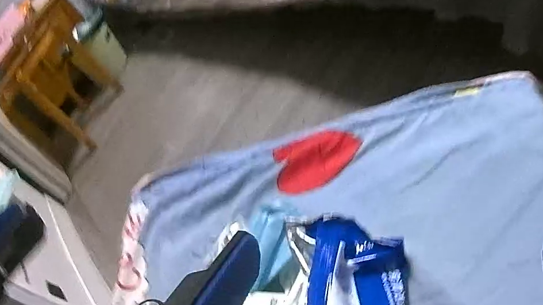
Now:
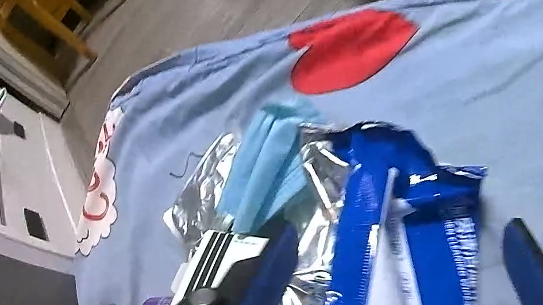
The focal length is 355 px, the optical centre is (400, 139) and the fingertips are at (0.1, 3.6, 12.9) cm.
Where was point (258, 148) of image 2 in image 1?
[259, 234]
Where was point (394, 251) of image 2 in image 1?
[345, 291]
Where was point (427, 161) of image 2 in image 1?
[365, 237]
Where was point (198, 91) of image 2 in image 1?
[209, 192]
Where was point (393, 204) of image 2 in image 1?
[343, 263]
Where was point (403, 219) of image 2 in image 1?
[353, 272]
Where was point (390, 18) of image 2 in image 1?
[343, 136]
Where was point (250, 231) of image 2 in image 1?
[257, 288]
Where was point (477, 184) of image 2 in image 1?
[399, 249]
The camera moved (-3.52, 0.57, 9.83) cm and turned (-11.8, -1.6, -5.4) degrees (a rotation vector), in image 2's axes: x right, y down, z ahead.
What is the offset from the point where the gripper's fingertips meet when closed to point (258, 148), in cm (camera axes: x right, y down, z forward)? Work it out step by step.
In image 1: (259, 234)
Lens distortion: too large to triangulate
Depth ≈ 17.1 cm
Right of the camera ≈ -7.3 cm
Down from the camera ≈ 0.5 cm
Offset = (right, down, depth) − fingertips = (-7.3, 0.5, 17.1) − (0.1, 3.6, 12.9) = (-7.4, -3.1, 4.2) cm
Would the fingertips close on that exact spot? no
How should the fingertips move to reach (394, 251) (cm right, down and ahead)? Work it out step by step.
In image 1: (345, 291)
Lens distortion: too large to triangulate
Depth ≈ 13.4 cm
Right of the camera ≈ -0.3 cm
Down from the camera ≈ 4.4 cm
Offset = (right, down, depth) − fingertips = (-0.3, 4.4, 13.4) − (0.1, 3.6, 12.9) = (-0.4, 0.8, 0.5) cm
Would the fingertips close on that exact spot? yes
